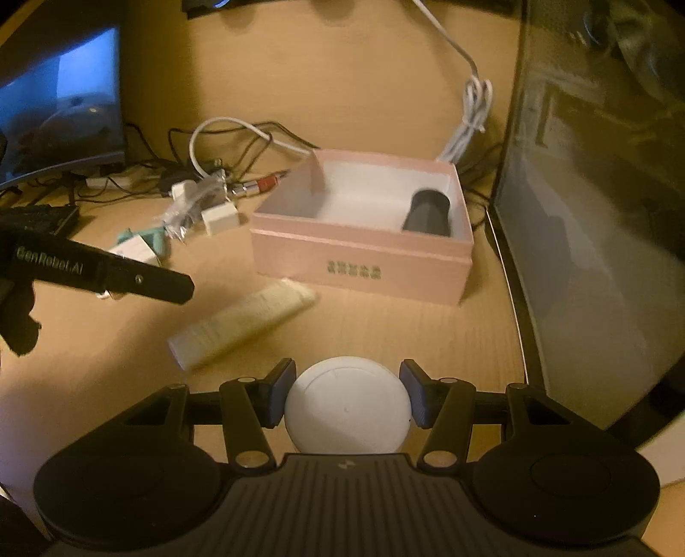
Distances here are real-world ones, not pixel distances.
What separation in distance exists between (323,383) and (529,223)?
0.799ft

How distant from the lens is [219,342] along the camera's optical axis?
25.0 cm

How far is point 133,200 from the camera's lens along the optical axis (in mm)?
462

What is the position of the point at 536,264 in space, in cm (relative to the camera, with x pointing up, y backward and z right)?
(2.1, -22.8, 15.6)

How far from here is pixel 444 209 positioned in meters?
0.349

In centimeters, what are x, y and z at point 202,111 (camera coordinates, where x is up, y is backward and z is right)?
(30.9, -45.0, -24.7)

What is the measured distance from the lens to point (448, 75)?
0.350 meters

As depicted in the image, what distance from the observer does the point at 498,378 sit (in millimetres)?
229

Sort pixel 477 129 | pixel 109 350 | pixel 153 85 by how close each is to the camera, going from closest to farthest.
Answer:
pixel 109 350 < pixel 477 129 < pixel 153 85

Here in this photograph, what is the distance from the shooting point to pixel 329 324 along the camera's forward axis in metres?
0.270

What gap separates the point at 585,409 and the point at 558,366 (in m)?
0.044

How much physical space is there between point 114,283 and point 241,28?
1.520 ft

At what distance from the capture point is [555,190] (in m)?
0.205

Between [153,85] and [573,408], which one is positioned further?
[153,85]

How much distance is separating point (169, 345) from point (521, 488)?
10.70 inches

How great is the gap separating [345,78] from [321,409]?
17.43 inches

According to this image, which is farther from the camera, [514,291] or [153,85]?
[153,85]

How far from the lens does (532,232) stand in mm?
244

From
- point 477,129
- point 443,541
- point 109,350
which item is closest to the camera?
point 443,541

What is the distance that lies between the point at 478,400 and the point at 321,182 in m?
0.402

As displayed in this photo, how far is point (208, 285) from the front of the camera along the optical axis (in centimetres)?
30.3

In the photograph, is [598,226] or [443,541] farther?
[598,226]

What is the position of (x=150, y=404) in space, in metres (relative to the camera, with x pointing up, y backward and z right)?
(-0.031, -0.071, -0.053)
